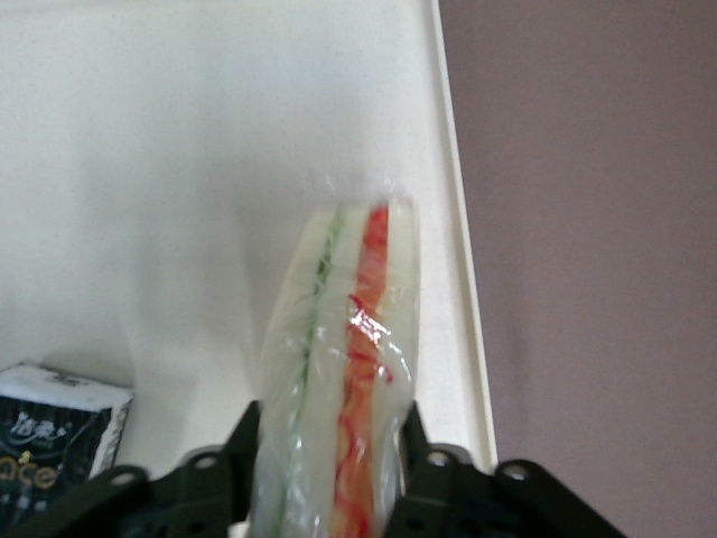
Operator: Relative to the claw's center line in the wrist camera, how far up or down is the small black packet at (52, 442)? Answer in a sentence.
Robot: Go 2.0 cm down.
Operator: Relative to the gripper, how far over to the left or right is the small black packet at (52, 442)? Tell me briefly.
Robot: Something like 11.8 cm left.
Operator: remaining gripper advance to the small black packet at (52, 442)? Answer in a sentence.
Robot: The small black packet at (52, 442) is 1.8 cm ahead.
